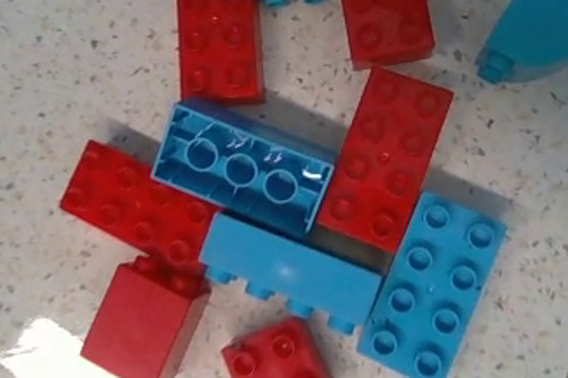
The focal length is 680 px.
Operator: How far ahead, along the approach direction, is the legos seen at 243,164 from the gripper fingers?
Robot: 16.0 cm or so.
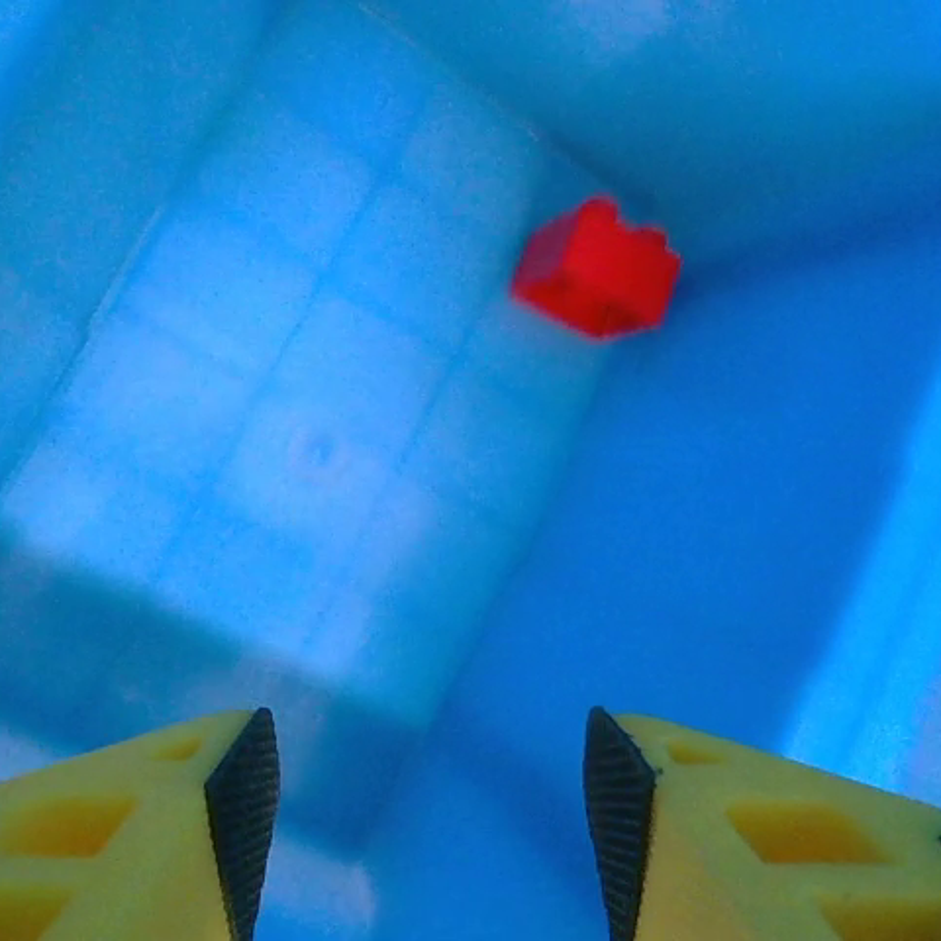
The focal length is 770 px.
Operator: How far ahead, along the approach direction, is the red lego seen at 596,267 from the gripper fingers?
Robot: 12.7 cm or so.
